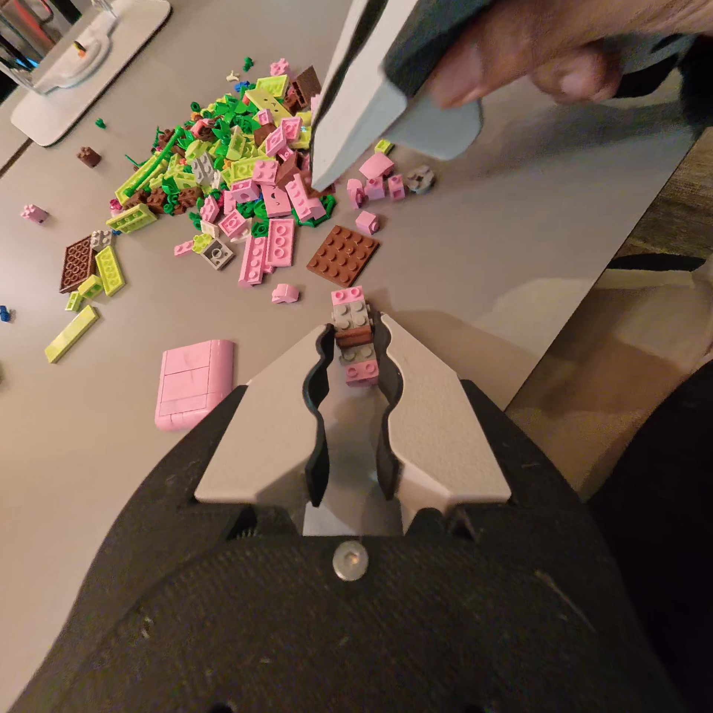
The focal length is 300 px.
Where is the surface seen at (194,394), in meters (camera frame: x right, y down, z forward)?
(-0.090, 0.021, 0.166)

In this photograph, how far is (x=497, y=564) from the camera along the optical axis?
0.050 meters

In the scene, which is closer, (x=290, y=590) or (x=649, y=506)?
(x=290, y=590)

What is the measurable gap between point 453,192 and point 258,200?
0.417ft

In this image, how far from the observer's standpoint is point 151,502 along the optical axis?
0.205 ft

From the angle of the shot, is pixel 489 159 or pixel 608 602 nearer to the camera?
pixel 608 602

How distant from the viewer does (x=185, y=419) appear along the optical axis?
0.165 metres

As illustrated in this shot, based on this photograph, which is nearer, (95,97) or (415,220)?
(415,220)

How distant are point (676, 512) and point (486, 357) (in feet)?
0.300

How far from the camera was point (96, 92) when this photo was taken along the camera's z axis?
0.339 metres

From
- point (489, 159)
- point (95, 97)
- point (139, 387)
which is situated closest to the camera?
point (489, 159)

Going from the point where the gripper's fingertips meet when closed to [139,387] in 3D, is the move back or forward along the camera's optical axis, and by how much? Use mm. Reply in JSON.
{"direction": "forward", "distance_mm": 41}

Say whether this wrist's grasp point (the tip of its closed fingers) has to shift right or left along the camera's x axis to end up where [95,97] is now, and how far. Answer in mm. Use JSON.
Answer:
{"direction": "left", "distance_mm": 294}

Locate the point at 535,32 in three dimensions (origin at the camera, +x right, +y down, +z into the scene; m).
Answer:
(0.054, -0.097, 0.090)

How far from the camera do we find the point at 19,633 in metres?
0.165

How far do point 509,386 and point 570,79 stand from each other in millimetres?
121

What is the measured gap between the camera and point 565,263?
0.138 metres

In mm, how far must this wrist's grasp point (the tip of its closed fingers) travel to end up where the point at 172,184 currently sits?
201

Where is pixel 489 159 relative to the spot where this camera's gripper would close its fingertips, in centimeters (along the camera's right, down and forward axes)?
(7.4, -9.5, 1.4)

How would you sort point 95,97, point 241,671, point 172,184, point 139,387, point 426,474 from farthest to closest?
point 95,97, point 172,184, point 139,387, point 426,474, point 241,671

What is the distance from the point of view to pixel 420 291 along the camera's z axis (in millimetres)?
156

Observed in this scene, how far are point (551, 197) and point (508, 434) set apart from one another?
0.136 metres

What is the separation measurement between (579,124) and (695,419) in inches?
6.13

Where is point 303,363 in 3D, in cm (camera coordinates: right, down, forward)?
(-1.9, 0.2, 10.5)

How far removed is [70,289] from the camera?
0.795 ft

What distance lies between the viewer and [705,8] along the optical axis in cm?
8.6

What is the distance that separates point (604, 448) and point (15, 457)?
0.378m
